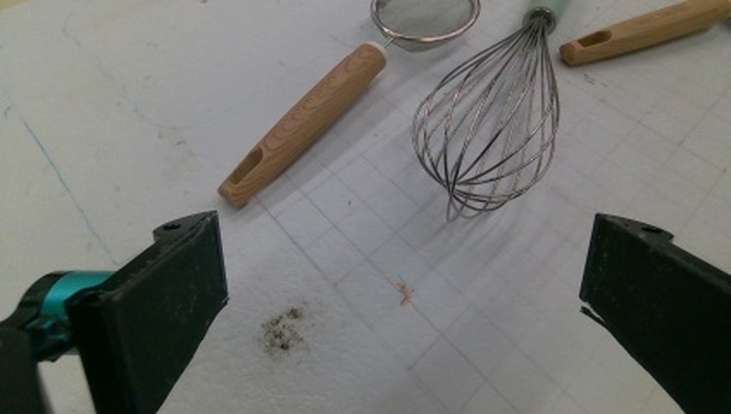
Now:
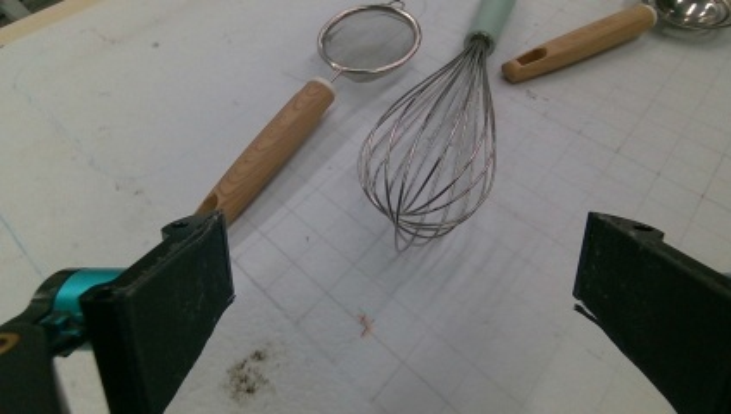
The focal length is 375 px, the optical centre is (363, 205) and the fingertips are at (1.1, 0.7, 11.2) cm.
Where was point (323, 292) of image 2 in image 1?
[363, 257]
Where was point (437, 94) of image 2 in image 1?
[491, 69]
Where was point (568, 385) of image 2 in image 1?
[614, 376]
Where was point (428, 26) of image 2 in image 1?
[484, 2]
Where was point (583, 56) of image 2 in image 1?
[648, 43]
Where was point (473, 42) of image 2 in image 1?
[534, 18]
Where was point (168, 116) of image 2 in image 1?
[213, 70]
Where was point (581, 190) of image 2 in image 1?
[638, 180]
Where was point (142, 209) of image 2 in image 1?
[183, 159]
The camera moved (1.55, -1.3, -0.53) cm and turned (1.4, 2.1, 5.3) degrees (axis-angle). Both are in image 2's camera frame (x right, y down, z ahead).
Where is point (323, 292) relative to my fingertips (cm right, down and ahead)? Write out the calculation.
Same point in image 1: (363, 257)
Lens distortion: small
With the camera's turn undone = (363, 257) rotated by (-1.4, -2.1, -5.3) degrees = (354, 267)
Disparity in x = 354 − 323 = 31 px
Pixels from centre = 354 − 363 = -9 px
Depth = (focal length × move right − pixels from centre × move ahead) ÷ disparity = (375 × 1.55 − (-9) × (-0.53)) ÷ 31 = (581.25 − 4.77) ÷ 31 = 576.48 ÷ 31 = 18.6 cm
Right of the camera = (x − centre x) × depth ÷ focal length = (323 − 363) × 18.6 ÷ 375 = -2.0 cm
Down from the camera = (y − centre y) × depth ÷ focal length = (292 − 205) × 18.6 ÷ 375 = 4.3 cm
From the fingertips = (right, down, depth) − fingertips = (-2.0, 4.3, 18.6) − (1.1, 0.7, 11.2) = (-3.1, 3.6, 7.4) cm
Between the fingers? no
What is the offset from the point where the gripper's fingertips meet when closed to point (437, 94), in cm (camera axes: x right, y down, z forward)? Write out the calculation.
Same point in image 1: (491, 69)
Lens distortion: small
With the camera's turn undone = (491, 69) rotated by (-1.4, -2.1, -5.3) degrees = (462, 70)
Disparity in x = 462 − 437 = 25 px
Pixels from centre = 462 − 363 = 99 px
Depth = (focal length × move right − pixels from centre × move ahead) ÷ disparity = (375 × 1.55 − 99 × (-0.53)) ÷ 25 = (581.25 − (-52.47)) ÷ 25 = 633.72 ÷ 25 = 25.3 cm
Right of the camera = (x − centre x) × depth ÷ focal length = (437 − 363) × 25.3 ÷ 375 = 5.0 cm
Down from the camera = (y − centre y) × depth ÷ focal length = (94 − 205) × 25.3 ÷ 375 = -7.5 cm
From the fingertips = (right, down, depth) − fingertips = (5.0, -7.5, 25.3) − (1.1, 0.7, 11.2) = (3.9, -8.2, 14.1) cm
Between the fingers? no
